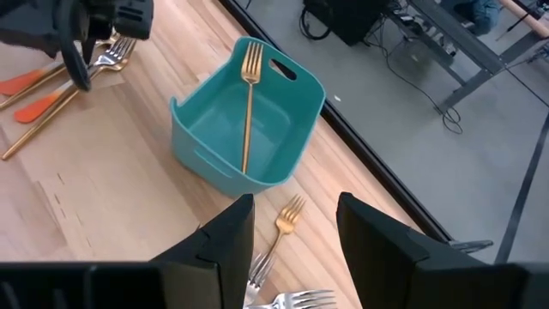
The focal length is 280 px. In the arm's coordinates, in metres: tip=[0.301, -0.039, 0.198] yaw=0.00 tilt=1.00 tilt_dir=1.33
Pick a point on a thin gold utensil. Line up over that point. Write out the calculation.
Thin gold utensil: at (250, 73)
Spot straight below the gripper: (207, 289)
Gap right in the image ≈ 0.015 m
Gap up in the image ≈ 0.272 m
Image right, in the arm's axes = (cos(yaw), sin(yaw)) = (cos(0.00), sin(0.00)) = (1.000, 0.000)
Image up, in the arm's axes = (-sin(yaw), cos(yaw)) = (0.000, 1.000)
Move = gap right × image right + gap up × image up = 0.015 × (1.000, 0.000) + 0.272 × (0.000, 1.000) = (0.015, 0.272) m
Target = tip + move = (0.301, -0.039) + (0.015, 0.272) = (0.316, 0.233) m
Length of the move = √(0.015² + 0.272²) = 0.272 m
Lined up to begin with (within 0.02 m)? 0.272 ≥ 0.02, so no
